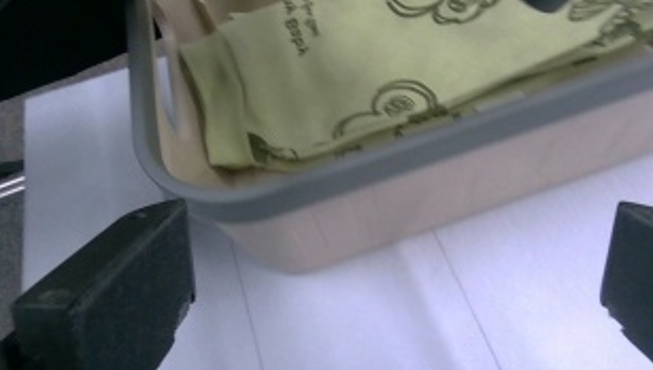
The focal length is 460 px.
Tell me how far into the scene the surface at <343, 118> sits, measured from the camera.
220 mm, roughly.
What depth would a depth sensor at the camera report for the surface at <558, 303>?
187 mm from the camera.
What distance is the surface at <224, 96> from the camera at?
Its depth is about 221 mm.
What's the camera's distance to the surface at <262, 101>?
The depth is 226 mm.
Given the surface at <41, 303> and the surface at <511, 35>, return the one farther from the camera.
That would be the surface at <511, 35>.
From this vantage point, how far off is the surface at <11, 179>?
Around 1163 mm.
